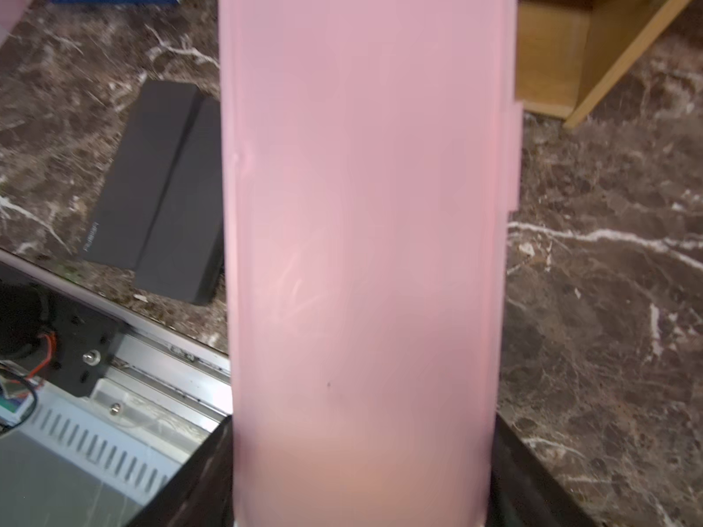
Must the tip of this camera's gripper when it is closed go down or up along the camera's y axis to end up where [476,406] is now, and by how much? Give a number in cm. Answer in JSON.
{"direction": "up", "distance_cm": 1.7}

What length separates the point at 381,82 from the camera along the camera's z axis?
70mm

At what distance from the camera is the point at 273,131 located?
0.234 ft

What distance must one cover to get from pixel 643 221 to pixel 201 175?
0.415 metres

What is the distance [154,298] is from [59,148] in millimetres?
226

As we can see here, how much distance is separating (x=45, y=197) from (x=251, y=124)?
42.1cm

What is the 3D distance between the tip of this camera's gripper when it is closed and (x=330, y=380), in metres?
0.032

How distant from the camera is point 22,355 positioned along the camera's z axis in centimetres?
27.0

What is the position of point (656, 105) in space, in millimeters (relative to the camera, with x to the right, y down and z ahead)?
(299, -144, 291)

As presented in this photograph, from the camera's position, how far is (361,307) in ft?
0.241

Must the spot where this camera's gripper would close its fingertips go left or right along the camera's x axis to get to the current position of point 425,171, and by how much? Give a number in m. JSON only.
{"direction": "right", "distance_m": 0.018}

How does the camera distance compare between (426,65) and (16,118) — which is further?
(16,118)

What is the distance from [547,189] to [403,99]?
10.89 inches

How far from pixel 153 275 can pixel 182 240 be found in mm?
39

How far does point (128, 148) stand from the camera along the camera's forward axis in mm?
306

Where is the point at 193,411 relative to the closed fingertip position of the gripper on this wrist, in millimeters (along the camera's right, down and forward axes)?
(-144, 75, 171)

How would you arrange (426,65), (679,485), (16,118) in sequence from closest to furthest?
(426,65) → (679,485) → (16,118)

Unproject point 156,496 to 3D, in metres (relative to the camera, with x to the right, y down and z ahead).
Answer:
(-0.044, 0.049, 0.065)

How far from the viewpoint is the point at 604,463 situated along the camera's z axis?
0.230 m

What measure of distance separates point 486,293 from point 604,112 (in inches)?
13.52

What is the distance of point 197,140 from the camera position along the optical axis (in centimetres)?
30.0

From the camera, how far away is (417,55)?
70mm

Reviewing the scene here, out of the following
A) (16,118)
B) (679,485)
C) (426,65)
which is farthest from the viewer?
(16,118)

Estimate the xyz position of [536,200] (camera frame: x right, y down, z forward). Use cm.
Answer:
(17.5, -5.5, 28.1)

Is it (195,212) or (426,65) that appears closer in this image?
(426,65)

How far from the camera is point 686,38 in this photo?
0.997 feet

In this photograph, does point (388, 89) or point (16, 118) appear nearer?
point (388, 89)
